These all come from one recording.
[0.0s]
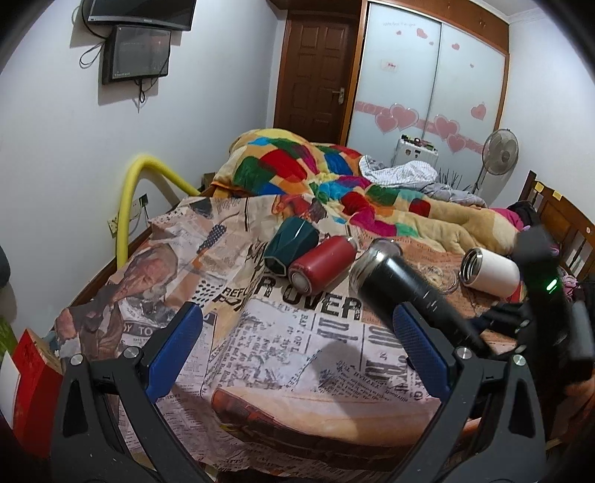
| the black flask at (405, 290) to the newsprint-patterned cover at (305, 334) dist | 16.8 cm |
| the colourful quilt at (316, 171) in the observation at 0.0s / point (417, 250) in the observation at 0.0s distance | 52.8 cm |
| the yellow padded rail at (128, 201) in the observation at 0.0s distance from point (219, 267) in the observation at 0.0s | 82.9 cm |
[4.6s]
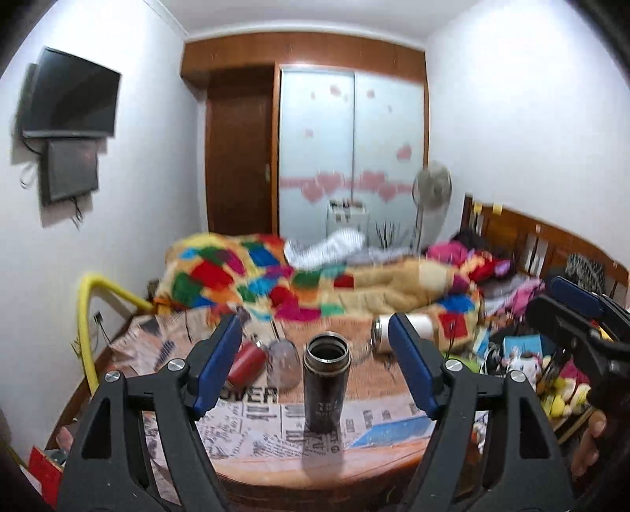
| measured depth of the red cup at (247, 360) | 44.9 cm |
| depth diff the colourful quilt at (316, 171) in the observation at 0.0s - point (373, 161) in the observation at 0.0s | -14.7 cm |
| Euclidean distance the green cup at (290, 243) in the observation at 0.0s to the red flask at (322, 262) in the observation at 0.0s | 5.8 cm |
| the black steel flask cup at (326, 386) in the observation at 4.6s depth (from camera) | 28.0 cm |
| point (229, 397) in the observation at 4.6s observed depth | 40.4 cm |
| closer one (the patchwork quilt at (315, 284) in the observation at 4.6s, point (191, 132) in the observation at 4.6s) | The patchwork quilt at (315, 284) in the observation at 4.6s |
